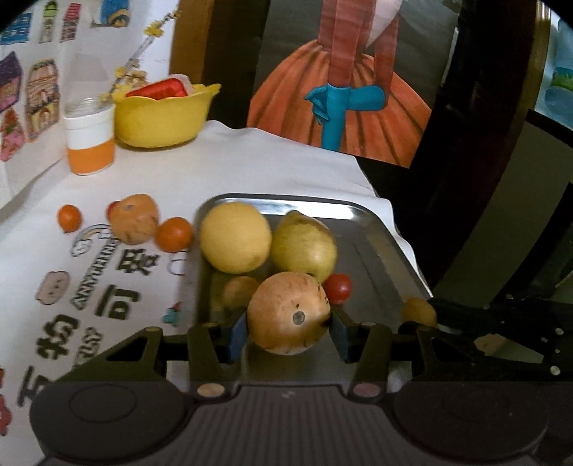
Is it false that the printed worktop cloth at (76, 293) sits left of the photo's centre? -> no
Reading the image from its left edge, does the small smooth orange at (174, 237) come later than the tan round fruit at (289, 308)? -> no
If the photo were rotated 90 degrees clockwise, would the small smooth orange at (174, 237) appear above or below the tan round fruit at (289, 308)? -> above
If you convert top-origin pixel y to y-up coordinates using y' = height - y, which has the smaller y', the tan round fruit at (289, 308) or the large round yellow fruit at (235, 237)? -> the tan round fruit
Cropping in from just one edge, from which edge, top or bottom, would the tan round fruit at (289, 308) survive longer than the large round yellow fruit at (235, 237)? -> top
